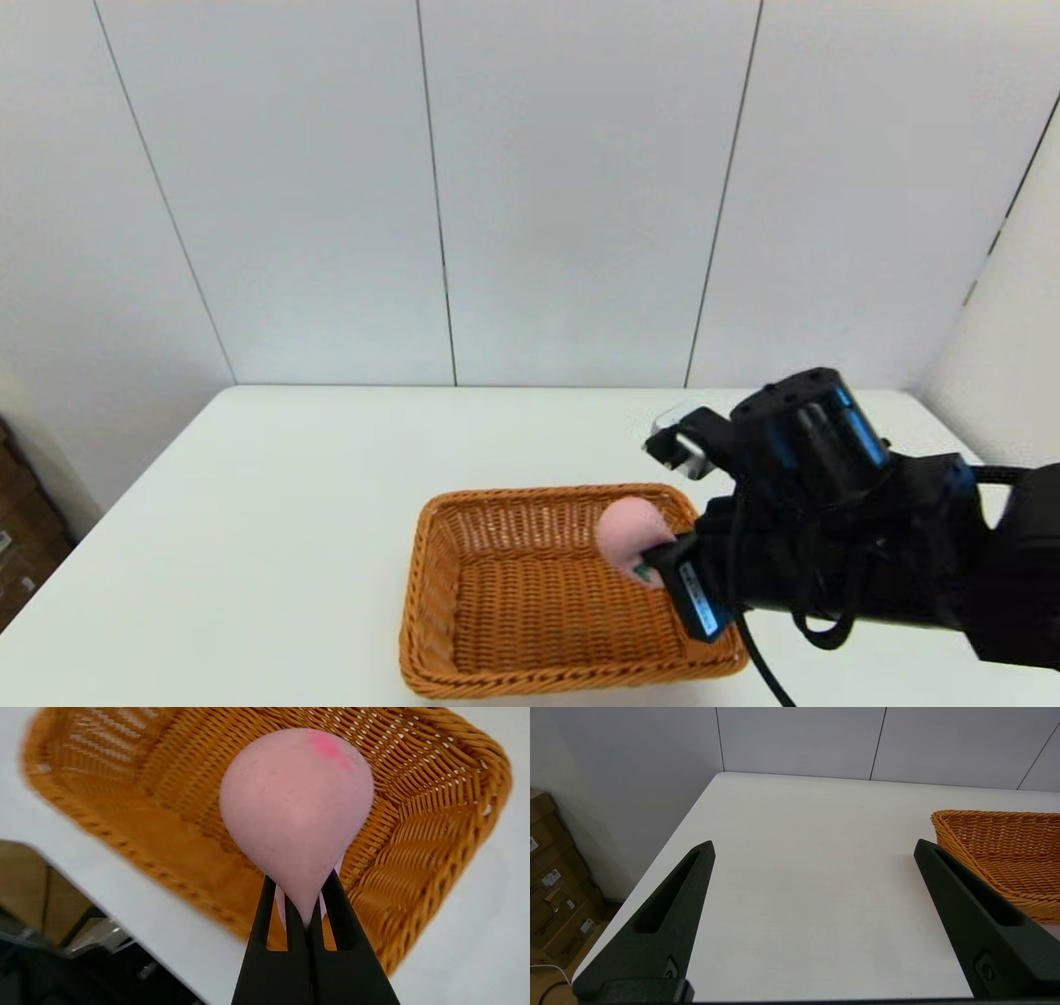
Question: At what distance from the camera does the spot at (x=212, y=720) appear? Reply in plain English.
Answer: Measured from the camera, the spot at (x=212, y=720) is 31.5 cm away.

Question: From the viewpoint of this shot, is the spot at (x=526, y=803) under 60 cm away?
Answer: yes

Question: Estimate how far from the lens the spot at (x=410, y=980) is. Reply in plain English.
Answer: The z-distance from the camera to the spot at (x=410, y=980) is 31.0 cm.

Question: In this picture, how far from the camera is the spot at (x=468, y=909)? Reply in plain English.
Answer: The image puts the spot at (x=468, y=909) at a depth of 32.7 cm.

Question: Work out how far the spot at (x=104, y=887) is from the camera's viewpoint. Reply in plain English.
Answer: Looking through the camera, the spot at (x=104, y=887) is about 31.0 cm away.

